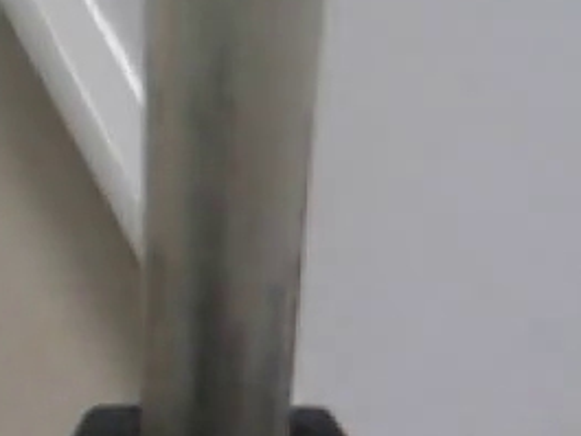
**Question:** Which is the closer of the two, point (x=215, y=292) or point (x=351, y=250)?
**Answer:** point (x=215, y=292)

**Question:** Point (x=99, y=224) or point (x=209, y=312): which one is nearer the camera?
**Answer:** point (x=209, y=312)

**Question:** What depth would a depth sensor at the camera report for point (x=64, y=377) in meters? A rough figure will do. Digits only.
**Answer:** 0.24

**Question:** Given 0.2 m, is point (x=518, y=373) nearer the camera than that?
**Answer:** Nope

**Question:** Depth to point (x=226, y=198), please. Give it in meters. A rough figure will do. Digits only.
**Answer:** 0.08

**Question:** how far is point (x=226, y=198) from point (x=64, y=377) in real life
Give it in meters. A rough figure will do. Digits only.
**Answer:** 0.17

